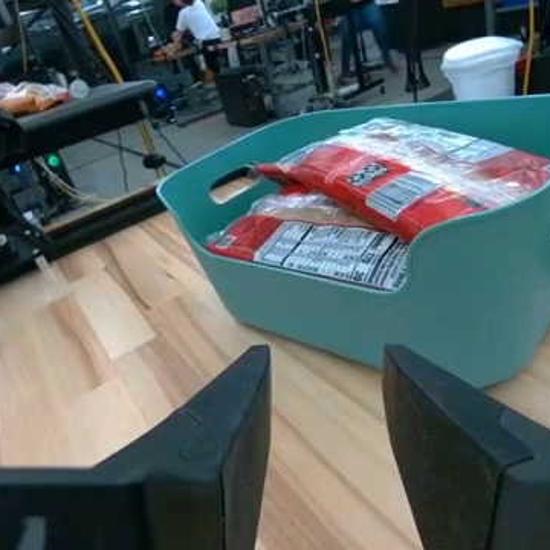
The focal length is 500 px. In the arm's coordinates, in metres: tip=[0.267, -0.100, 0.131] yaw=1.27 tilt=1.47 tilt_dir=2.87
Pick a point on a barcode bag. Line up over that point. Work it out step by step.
Barcode bag: at (413, 174)
Going straight down, the gripper lands: below the image
Error right in the image ≈ 0.062 m
Error up in the image ≈ 0.202 m
Image right, in the arm's axes = (cos(yaw), sin(yaw)) = (cos(1.27), sin(1.27)) = (0.296, 0.955)
Image up, in the arm's axes = (-sin(yaw), cos(yaw)) = (-0.955, 0.296)
Move = error right * image right + error up * image up = 0.062 * (0.296, 0.955) + 0.202 * (-0.955, 0.296) = (-0.175, 0.119) m
Goal = tip + move = (0.267, -0.100) + (-0.175, 0.119) = (0.092, 0.019) m
Distance to move = sqrt((-0.175)^2 + 0.119^2) = 0.212 m
Lined up before moving (within 0.02 m)? 0.212 >= 0.02, so no
